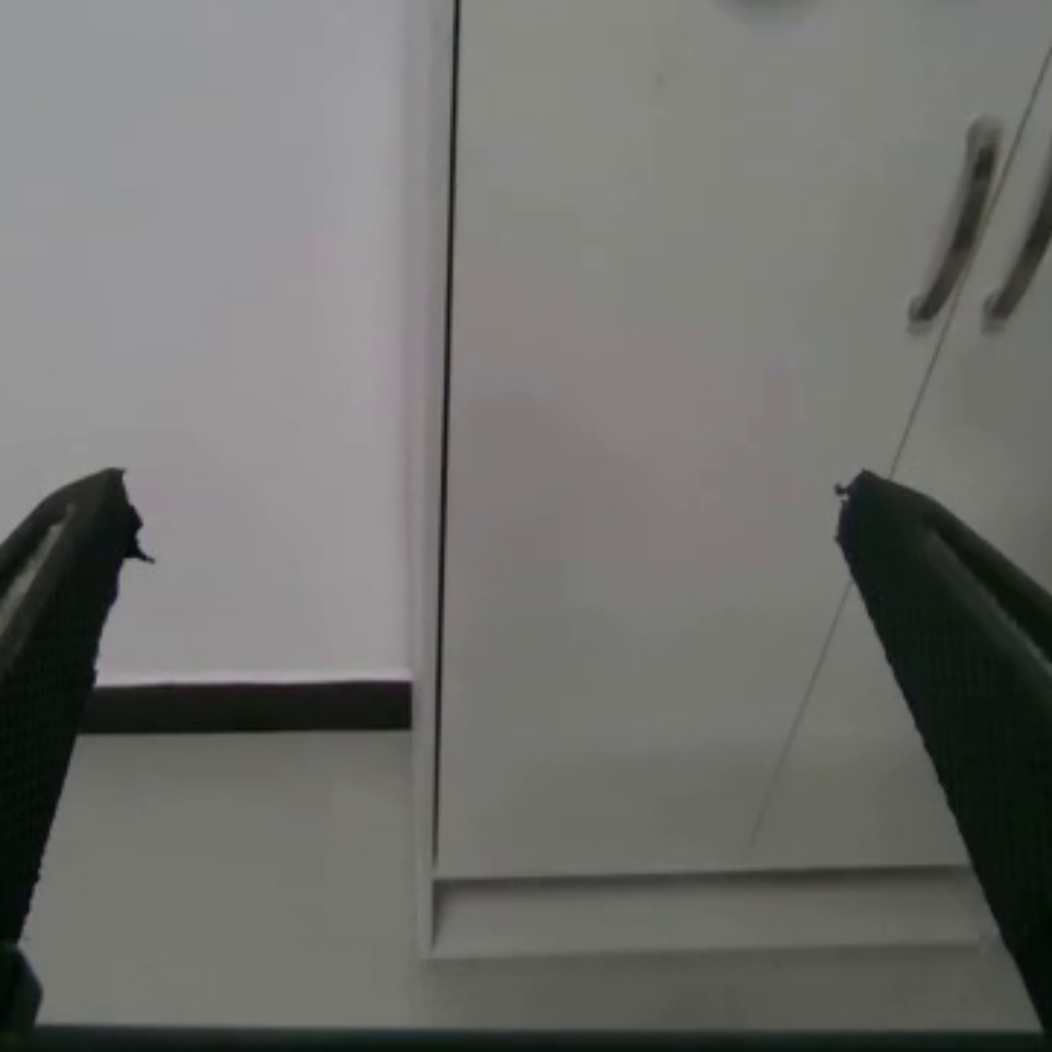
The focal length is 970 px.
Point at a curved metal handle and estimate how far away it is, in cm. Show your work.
Position in the image: (986, 130)
Edges: (926, 324), (995, 119)
Span in pixels = √((995 - 926)² + (324 - 119)²) = 216 px
Actual span ≈ 7.9 cm
Depth = focal length × actual span / span in pixels = 970 × 7.9 / 216 = 35.5 cm
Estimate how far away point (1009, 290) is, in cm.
38.9
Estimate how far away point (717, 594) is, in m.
0.490
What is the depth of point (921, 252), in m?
0.378
